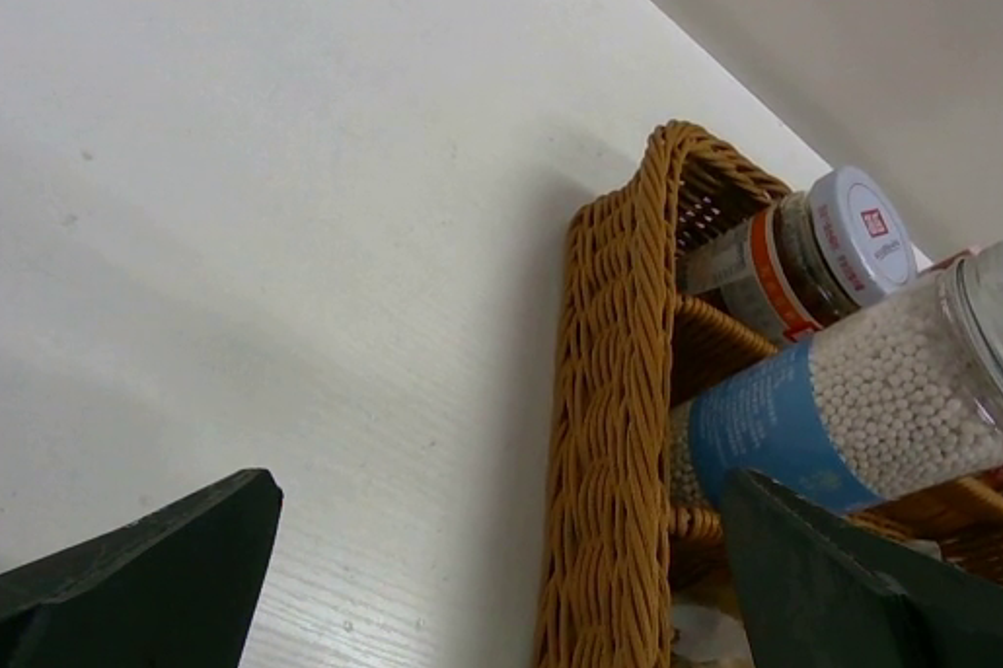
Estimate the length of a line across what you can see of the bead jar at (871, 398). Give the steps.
True span ~ 5.4 cm
Endpoints: (843, 322), (907, 491)
Apparent span = sqrt((907 - 843)**2 + (491 - 322)**2) = 181 px
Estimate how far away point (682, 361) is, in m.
0.307
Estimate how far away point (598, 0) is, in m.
0.449
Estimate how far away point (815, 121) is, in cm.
57.4
